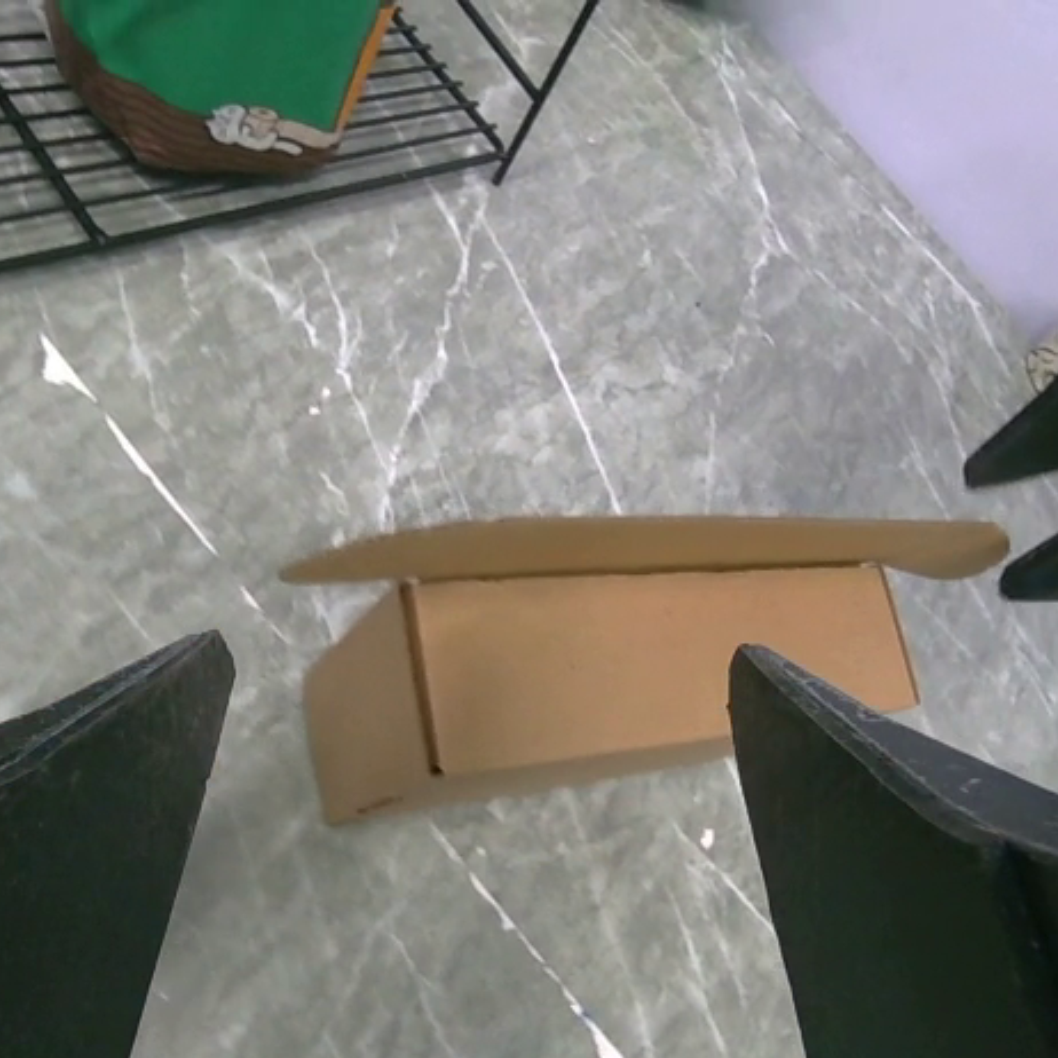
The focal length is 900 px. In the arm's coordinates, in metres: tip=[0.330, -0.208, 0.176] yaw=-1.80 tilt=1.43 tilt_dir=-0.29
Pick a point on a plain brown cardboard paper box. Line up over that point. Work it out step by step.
Plain brown cardboard paper box: pixel (541, 653)
Where the gripper would land: (274, 852)
Offset right in the picture ≈ 0.045 m
Offset up in the picture ≈ 0.038 m
Picture right, in the arm's axes = (cos(yaw), sin(yaw)) = (cos(-1.80), sin(-1.80)) = (-0.227, -0.974)
Picture up, in the arm's axes = (-sin(yaw), cos(yaw)) = (0.974, -0.227)
Move = offset right · picture right + offset up · picture up = 0.045 · (-0.227, -0.974) + 0.038 · (0.974, -0.227) = (0.027, -0.052) m
New position = tip + move = (0.330, -0.208) + (0.027, -0.052) = (0.357, -0.260) m
Length of the move = √(0.027² + (-0.052)²) = 0.059 m
Already lined up (within 0.02 m)? 0.059 ≥ 0.02, so no
